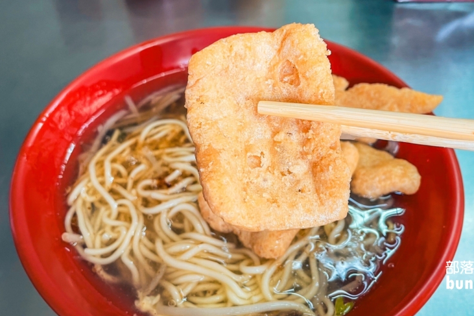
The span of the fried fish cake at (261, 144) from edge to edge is 45 mm.
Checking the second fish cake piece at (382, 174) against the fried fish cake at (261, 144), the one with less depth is the fried fish cake.
